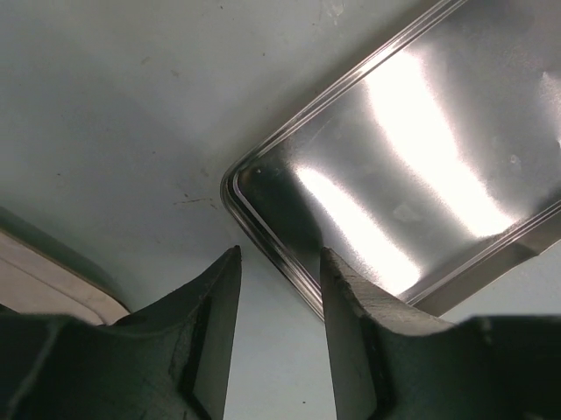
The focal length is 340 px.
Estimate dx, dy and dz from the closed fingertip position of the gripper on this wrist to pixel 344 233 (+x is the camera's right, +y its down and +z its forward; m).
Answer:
(0.030, -0.008, 0.007)

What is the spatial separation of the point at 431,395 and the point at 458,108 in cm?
13.0

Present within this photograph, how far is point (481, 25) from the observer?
13.1 centimetres

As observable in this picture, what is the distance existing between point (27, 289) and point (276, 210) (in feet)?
0.364

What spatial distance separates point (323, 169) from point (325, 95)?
0.029 meters

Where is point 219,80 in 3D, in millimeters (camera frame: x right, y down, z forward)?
(-24, -49, 126)

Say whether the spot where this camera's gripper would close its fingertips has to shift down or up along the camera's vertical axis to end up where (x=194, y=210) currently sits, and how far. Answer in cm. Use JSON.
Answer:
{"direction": "up", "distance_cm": 1.9}

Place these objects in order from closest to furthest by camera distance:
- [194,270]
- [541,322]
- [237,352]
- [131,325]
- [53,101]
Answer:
[541,322] < [131,325] < [53,101] < [194,270] < [237,352]

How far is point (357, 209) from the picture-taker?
0.502ft

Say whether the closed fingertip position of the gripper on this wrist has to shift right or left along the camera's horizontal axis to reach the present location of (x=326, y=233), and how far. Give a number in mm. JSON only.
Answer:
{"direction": "right", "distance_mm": 21}

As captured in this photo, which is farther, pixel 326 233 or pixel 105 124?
pixel 326 233

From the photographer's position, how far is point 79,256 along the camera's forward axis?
0.145m

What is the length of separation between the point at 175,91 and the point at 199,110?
0.035 ft

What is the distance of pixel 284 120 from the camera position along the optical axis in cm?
13.4

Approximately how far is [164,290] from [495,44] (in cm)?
17.4

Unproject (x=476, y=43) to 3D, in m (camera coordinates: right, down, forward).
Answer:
(0.076, -0.066, 0.133)

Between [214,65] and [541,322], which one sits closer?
[541,322]

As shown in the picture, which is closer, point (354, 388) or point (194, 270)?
point (354, 388)

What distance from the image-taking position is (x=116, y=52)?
0.389ft

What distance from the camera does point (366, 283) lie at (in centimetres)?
10.0

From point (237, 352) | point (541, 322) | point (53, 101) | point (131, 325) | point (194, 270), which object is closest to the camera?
point (541, 322)

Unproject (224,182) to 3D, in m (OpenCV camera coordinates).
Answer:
(-0.024, -0.012, 0.140)

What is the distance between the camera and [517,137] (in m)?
0.150

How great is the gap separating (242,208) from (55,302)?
0.302 feet

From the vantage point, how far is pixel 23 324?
3.4 cm

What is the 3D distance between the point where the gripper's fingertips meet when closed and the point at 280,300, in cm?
3.0

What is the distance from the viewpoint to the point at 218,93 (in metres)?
0.128
